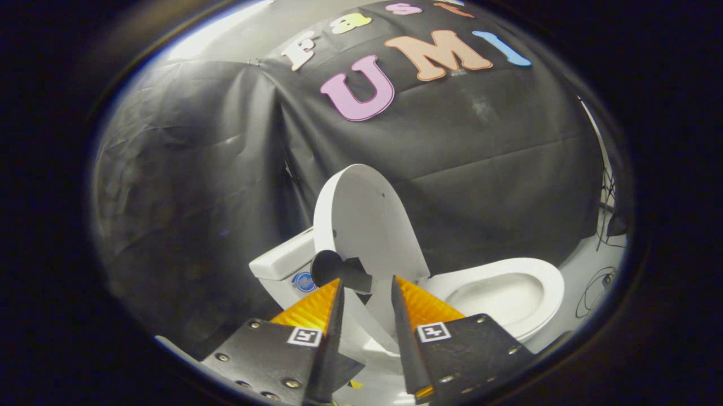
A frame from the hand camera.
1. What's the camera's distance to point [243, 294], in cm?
49.8cm
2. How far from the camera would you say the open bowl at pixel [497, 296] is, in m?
0.356m
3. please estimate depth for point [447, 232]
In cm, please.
70.7cm
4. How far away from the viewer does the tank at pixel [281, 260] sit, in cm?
25.2cm
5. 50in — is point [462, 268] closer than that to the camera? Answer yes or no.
Yes
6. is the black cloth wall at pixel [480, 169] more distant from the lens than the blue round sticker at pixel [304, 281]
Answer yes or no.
Yes
